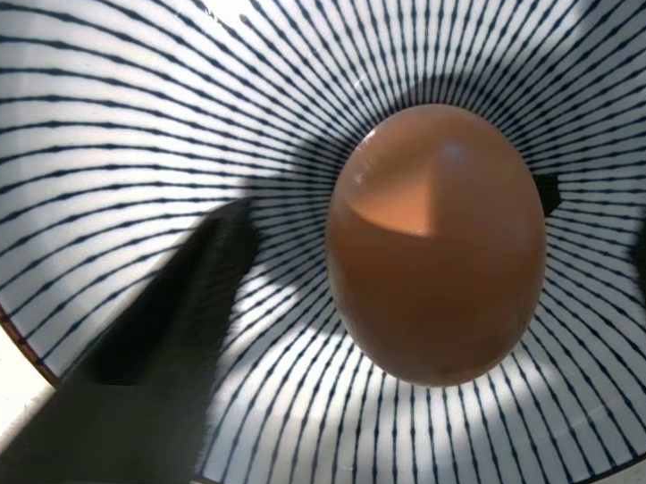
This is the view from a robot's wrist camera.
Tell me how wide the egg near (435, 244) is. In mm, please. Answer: 40 mm
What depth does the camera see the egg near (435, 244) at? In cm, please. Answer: 9.7 cm
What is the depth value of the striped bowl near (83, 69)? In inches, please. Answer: 4.3 in
